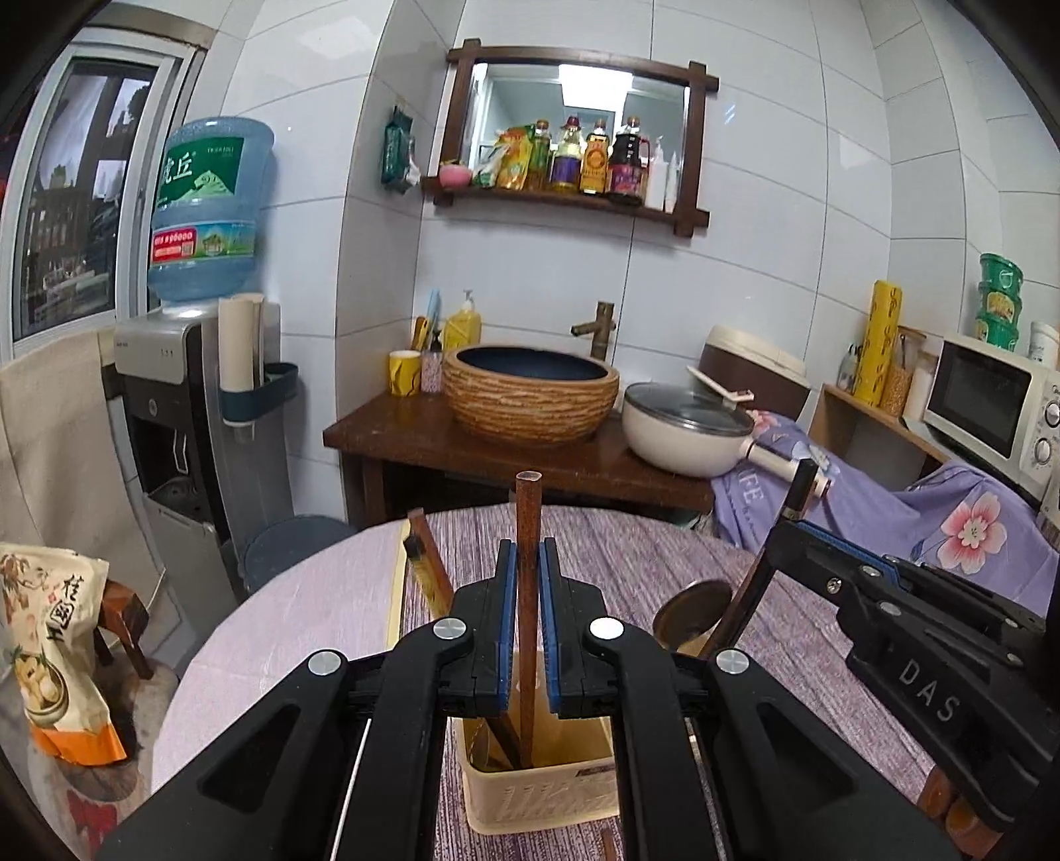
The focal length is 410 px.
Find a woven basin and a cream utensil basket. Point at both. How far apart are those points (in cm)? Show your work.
Woven basin: at (530, 398), depth: about 72.2 cm
Cream utensil basket: at (544, 795), depth: about 14.2 cm
Offset in the image plane: about 25.3 cm
Depth offset = 72.2 - 14.2 = 58.0 cm
Total distance = sqrt(offset in the image plane^2 + depth offset^2) = sqrt(25.3^2 + 58.0^2) = 63.3 cm
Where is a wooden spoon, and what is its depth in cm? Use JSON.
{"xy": [689, 607], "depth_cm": 18.2}
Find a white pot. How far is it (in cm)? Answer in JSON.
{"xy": [689, 431], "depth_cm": 68.8}
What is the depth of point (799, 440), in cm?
69.6
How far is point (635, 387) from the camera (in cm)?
83.7
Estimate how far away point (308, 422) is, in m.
0.837
